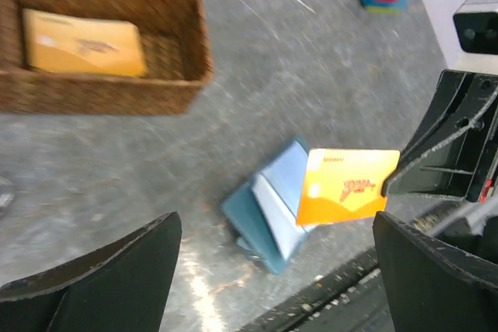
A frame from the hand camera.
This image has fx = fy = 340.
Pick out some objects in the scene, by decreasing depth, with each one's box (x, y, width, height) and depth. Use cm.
- yellow card: [24, 9, 122, 68]; 29.6 cm
- yellow card: [296, 149, 104, 77]; 22.8 cm

